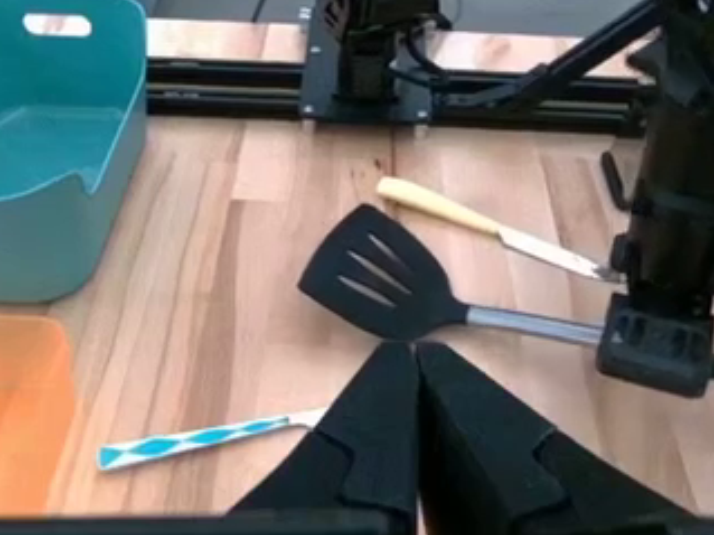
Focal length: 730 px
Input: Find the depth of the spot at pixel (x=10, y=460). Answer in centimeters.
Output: approximately 44.7 cm
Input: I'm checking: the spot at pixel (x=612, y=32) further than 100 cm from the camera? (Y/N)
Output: N
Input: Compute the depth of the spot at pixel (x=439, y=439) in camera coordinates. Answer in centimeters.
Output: approximately 8.1 cm
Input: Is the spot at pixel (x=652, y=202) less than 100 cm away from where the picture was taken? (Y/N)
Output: Y
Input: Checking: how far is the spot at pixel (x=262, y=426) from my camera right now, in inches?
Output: approximately 18.4 in
